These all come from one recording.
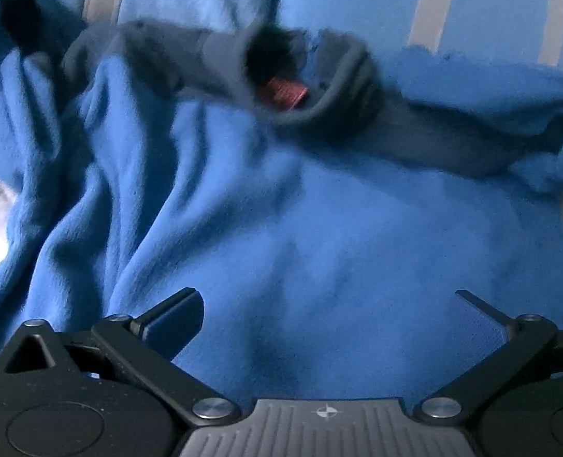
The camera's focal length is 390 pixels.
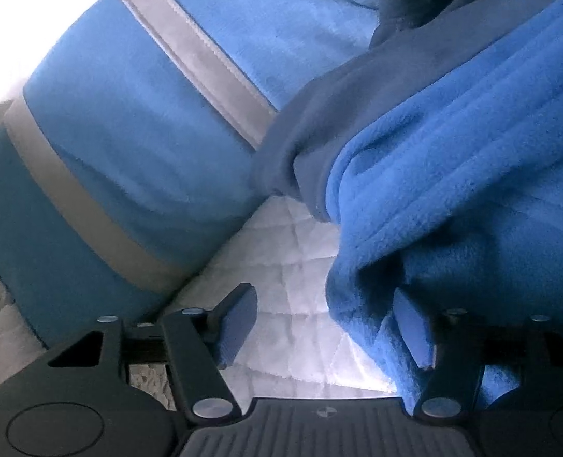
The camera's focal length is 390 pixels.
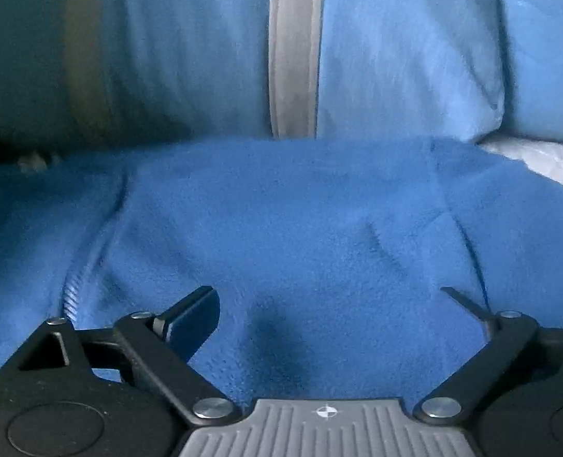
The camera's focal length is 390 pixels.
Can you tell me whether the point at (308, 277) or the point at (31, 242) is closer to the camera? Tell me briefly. The nearer one is the point at (308, 277).
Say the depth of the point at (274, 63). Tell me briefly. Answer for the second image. Its depth is about 34.1 cm.
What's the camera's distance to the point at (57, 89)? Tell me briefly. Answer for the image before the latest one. The depth is 36.7 cm.
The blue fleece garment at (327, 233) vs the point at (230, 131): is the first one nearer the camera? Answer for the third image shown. yes
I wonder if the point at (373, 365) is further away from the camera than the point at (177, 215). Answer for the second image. no
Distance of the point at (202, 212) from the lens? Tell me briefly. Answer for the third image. Maybe 18.2 cm.
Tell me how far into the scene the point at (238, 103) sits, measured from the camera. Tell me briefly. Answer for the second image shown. Close to 35.3 cm.
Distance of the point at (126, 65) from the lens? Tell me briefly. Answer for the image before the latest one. Looks like 35.4 cm.
